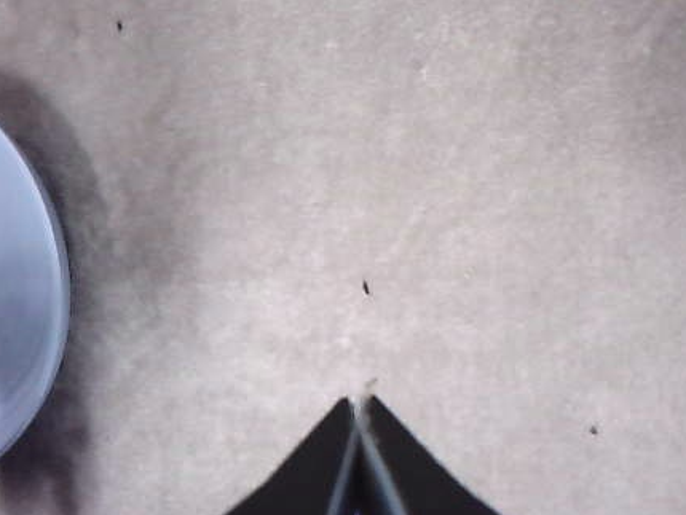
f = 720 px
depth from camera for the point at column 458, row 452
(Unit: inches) Looks like 11.4 in.
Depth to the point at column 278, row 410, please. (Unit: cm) Maybe 32.0 cm.
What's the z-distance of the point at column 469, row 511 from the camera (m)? Looks like 0.088 m.
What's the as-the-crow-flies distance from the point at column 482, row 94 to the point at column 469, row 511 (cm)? Roughly 21.9 cm in a straight line.
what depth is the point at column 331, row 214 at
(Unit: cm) Roughly 30.7 cm.
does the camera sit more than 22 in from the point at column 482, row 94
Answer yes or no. no
